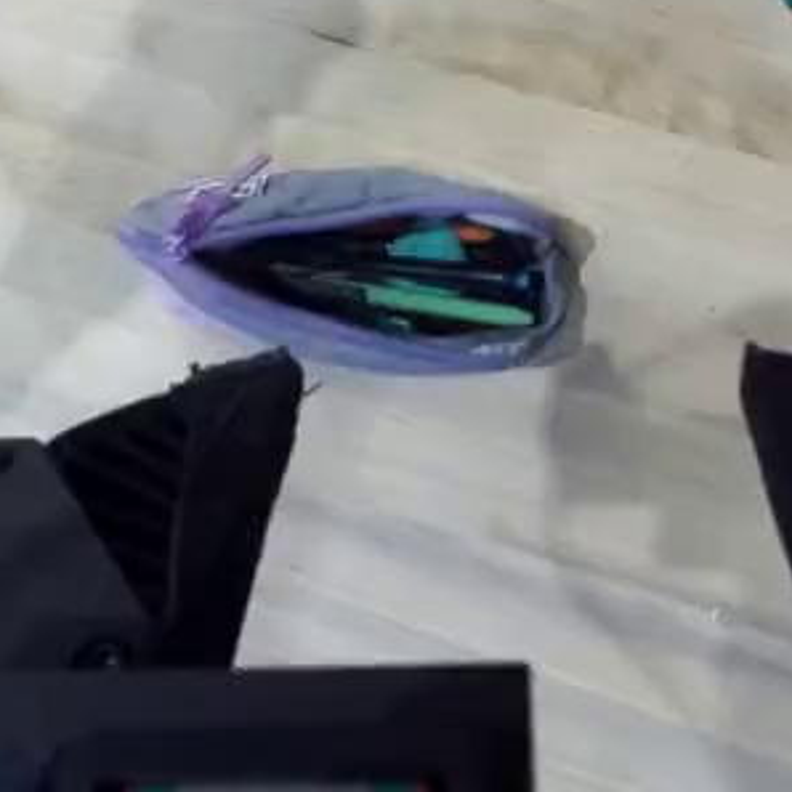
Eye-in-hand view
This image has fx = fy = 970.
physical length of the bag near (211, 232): 0.210 metres
